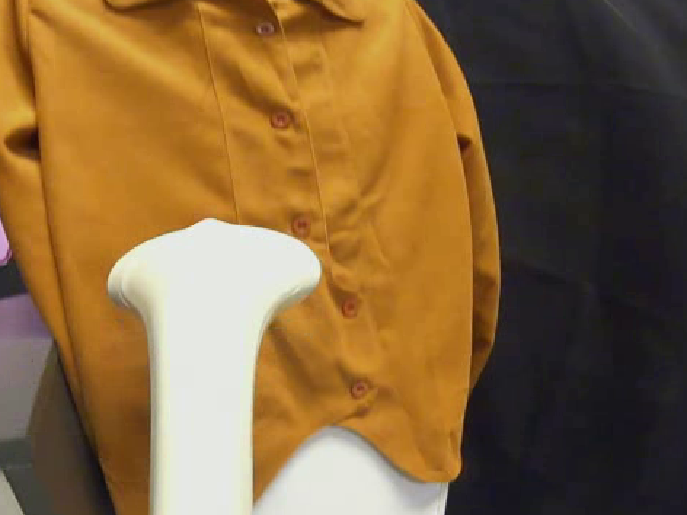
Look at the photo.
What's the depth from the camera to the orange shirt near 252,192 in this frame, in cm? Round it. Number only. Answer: 36
